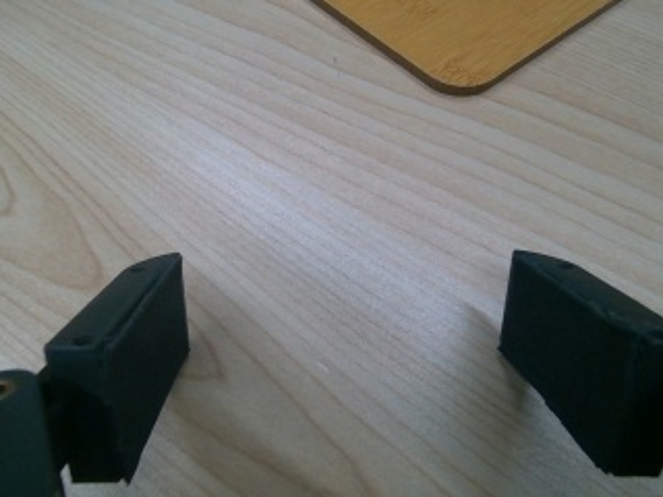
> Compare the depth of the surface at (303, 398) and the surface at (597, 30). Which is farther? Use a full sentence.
Between the surface at (303, 398) and the surface at (597, 30), the greater distance from the camera belongs to the surface at (597, 30).
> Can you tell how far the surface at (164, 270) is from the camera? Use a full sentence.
The depth of the surface at (164, 270) is 0.079 metres.
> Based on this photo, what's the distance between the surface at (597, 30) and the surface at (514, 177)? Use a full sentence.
Taking depth into account, the surface at (597, 30) and the surface at (514, 177) are 0.079 metres apart.
